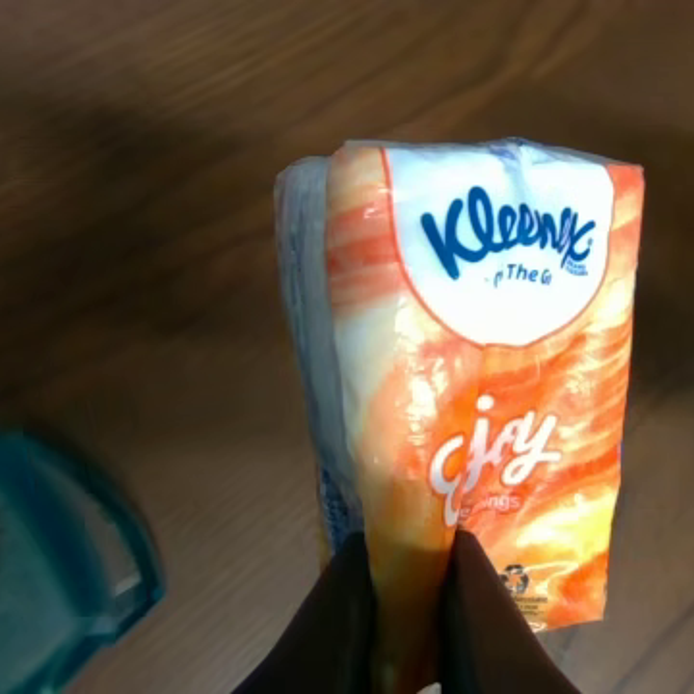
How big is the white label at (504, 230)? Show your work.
Actual span ≈ 2.9 cm
Endpoints: (499, 144), (512, 346)
Span in pixels = √((512 − 499)² + (346 − 144)²) = 202 px
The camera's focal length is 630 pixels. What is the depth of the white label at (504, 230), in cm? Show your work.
Distance from the camera = focal length × actual span ÷ span in pixels = 630 × 2.9 ÷ 202 = 9.0 cm
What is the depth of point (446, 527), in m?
0.083
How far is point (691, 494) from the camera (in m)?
0.297
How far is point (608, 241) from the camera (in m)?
0.096
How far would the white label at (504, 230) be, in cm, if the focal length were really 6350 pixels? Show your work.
Distance from the camera = focal length × actual span ÷ span in pixels = 6350 × 2.9 ÷ 202 = 91.2 cm
